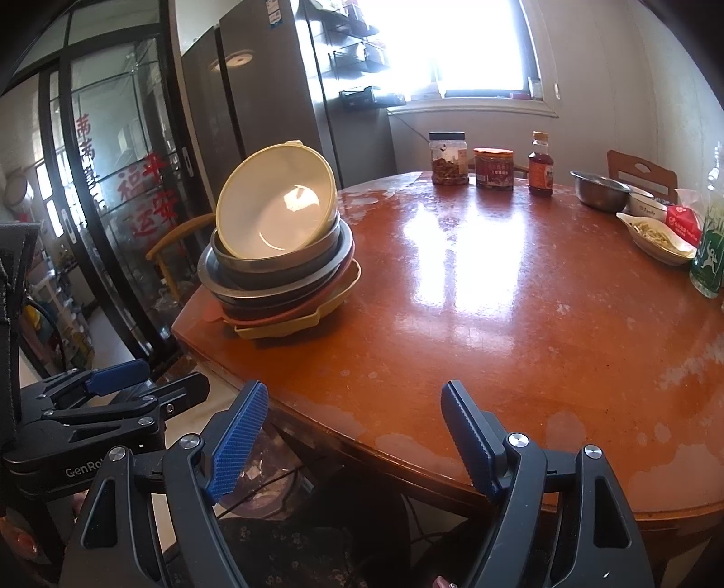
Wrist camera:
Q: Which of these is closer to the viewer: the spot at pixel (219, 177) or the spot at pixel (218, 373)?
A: the spot at pixel (218, 373)
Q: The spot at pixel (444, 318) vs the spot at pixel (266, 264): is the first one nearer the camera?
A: no
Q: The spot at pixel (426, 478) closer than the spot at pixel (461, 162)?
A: yes
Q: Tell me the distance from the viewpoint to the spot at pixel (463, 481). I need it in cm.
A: about 12.1cm
